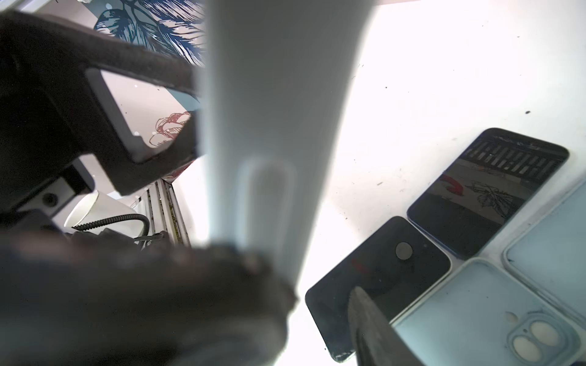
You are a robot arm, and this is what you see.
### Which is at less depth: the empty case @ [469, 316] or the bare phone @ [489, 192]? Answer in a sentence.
Between the empty case @ [469, 316] and the bare phone @ [489, 192], the one more in the foreground is the empty case.

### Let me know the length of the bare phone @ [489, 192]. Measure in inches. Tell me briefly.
At its longest, the bare phone @ [489, 192] measures roughly 5.8 in.

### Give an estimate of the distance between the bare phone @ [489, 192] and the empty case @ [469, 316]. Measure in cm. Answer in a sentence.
The vector from the bare phone @ [489, 192] to the empty case @ [469, 316] has a length of 11.6 cm.

